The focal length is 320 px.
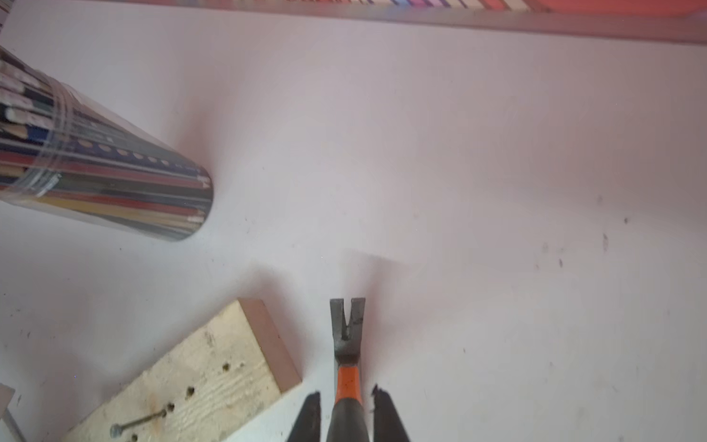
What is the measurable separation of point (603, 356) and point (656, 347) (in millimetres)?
33

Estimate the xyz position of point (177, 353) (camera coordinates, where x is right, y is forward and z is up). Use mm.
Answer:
(-147, 263, -103)

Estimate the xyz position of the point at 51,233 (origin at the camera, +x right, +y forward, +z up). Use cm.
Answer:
(-36.4, 38.1, -1.5)

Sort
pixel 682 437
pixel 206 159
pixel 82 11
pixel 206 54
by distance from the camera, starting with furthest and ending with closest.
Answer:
1. pixel 82 11
2. pixel 206 54
3. pixel 206 159
4. pixel 682 437

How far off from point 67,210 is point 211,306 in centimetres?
13.4

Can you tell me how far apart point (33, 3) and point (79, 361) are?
52.7 centimetres

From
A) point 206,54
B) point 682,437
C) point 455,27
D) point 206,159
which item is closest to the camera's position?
point 682,437

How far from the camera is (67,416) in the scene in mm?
320

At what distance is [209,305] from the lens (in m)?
0.308

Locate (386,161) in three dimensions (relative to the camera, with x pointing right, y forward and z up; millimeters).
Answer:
(31, 298, 51)

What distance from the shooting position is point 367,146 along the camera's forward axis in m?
0.307

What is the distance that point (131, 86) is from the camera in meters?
0.403

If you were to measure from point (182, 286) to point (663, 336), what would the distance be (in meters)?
0.400

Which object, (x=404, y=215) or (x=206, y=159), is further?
(x=206, y=159)

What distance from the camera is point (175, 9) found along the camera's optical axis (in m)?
0.415

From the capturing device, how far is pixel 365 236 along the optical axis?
28.6 centimetres

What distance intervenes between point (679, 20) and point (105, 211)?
19.46 inches

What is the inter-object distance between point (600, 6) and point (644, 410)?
1.025ft

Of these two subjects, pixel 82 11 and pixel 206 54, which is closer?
pixel 206 54

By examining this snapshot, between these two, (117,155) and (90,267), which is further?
(90,267)

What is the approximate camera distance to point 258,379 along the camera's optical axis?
24.1 centimetres

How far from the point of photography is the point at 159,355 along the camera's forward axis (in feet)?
1.014

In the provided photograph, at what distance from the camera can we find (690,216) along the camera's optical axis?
0.763 ft
